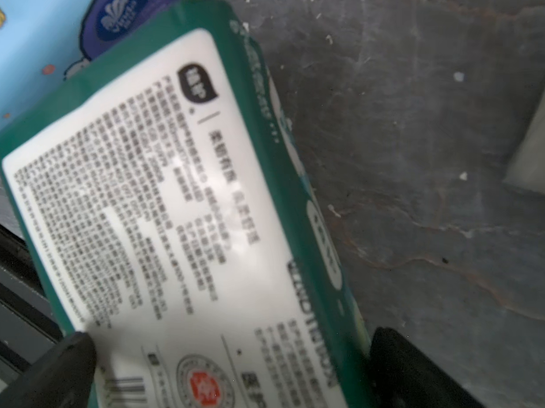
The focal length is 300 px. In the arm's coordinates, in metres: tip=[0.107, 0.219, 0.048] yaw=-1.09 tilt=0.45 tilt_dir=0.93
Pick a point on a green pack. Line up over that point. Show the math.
Green pack: at (154, 174)
Going straight down, the gripper lands at: (234, 345)
Gap right in the picture ≈ -0.017 m
Gap up in the picture ≈ 0.053 m
Picture right, in the arm's axes = (cos(yaw), sin(yaw)) = (cos(-1.09), sin(-1.09)) = (0.462, -0.887)
Picture up, in the arm's axes = (-sin(yaw), cos(yaw)) = (0.887, 0.462)
Move = gap right × picture right + gap up × picture up = -0.017 × (0.462, -0.887) + 0.053 × (0.887, 0.462) = (0.039, 0.040) m
Goal = tip + move = (0.107, 0.219) + (0.039, 0.040) = (0.146, 0.259) m
Distance to move = √(0.039² + 0.040²) = 0.056 m
Lined up to begin with (within 0.02 m)? 0.056 ≥ 0.02, so no
